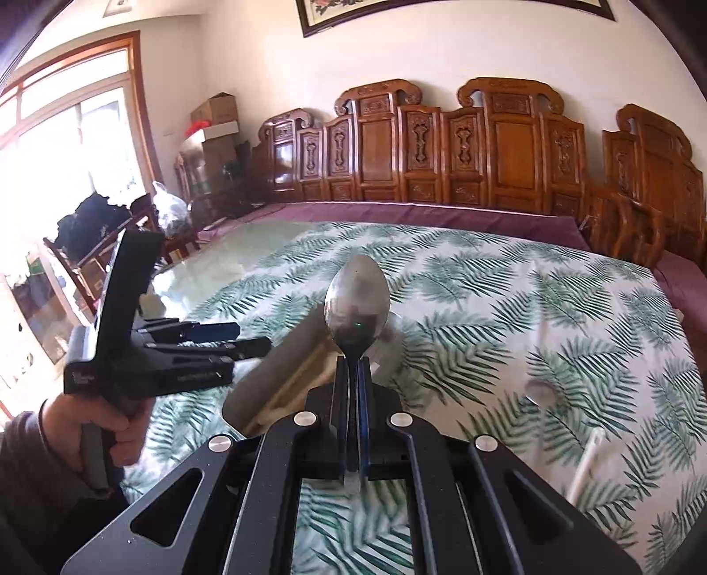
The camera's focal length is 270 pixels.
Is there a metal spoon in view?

yes

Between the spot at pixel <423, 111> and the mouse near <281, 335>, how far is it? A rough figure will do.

I can't find the mouse in this picture.

